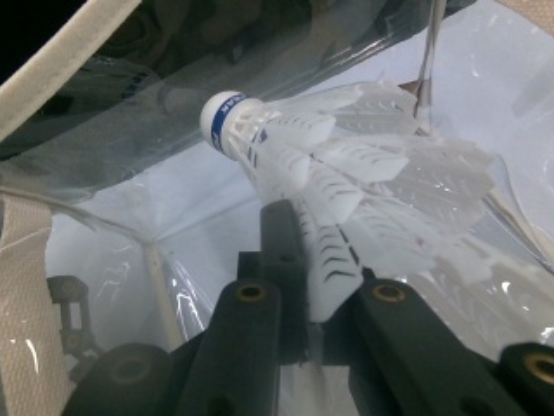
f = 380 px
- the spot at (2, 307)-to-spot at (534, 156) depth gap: 15.1 centimeters.
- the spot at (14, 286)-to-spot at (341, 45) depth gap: 23.4 centimeters.
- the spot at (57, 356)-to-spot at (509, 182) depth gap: 13.3 centimeters.
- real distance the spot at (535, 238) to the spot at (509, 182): 4.4 centimeters.
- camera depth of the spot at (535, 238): 25.0 centimeters.
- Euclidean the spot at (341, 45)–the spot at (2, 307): 34.7 centimeters.
